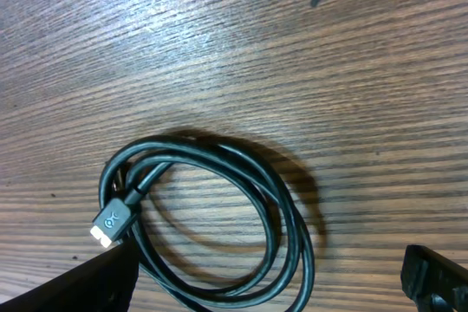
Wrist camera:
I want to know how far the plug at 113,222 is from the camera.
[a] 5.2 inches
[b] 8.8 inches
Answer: [a]
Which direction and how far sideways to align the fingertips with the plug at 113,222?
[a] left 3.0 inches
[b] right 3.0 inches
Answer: [a]
